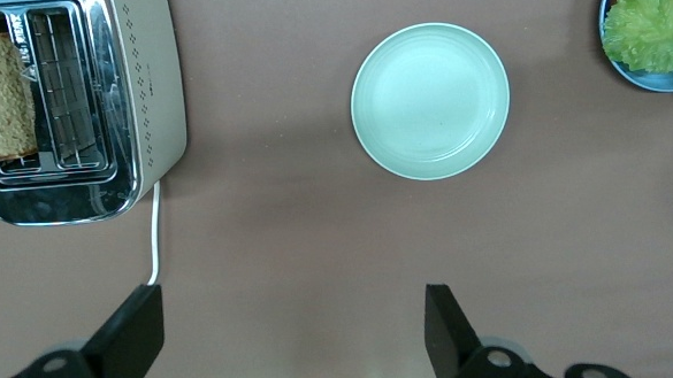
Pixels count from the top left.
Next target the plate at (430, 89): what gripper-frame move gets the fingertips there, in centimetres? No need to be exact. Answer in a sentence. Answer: In the end effector's own frame, reaching the plate at (430, 89) takes a move of 15 centimetres to the right, 7 centimetres up and 41 centimetres forward.
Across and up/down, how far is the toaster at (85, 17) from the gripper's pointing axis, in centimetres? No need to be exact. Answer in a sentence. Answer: The alignment correction needed for the toaster at (85, 17) in the end effector's frame is 19 centimetres to the left and 13 centimetres up.
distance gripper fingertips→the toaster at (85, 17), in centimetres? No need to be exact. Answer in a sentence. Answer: Right now, the toaster is 32 centimetres from the gripper tips.
